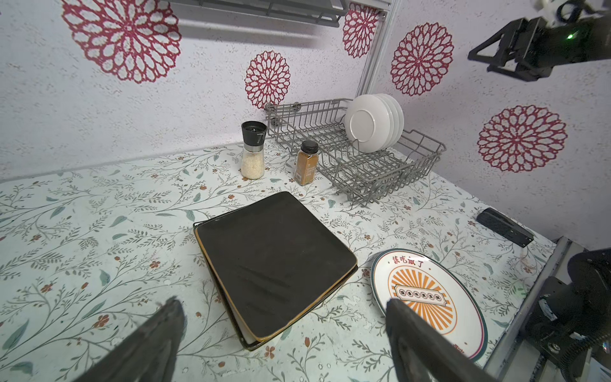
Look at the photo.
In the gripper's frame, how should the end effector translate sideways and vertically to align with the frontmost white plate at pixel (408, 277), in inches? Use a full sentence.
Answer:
In the end effector's frame, pointing the fingers straight at the frontmost white plate at pixel (408, 277) calls for a shift of 9.0 in right and 9.0 in down.
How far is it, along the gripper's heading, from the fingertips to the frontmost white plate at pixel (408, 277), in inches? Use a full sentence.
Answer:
Only counting the approach direction, the frontmost white plate at pixel (408, 277) is forward of the fingertip plane by 8.7 in.
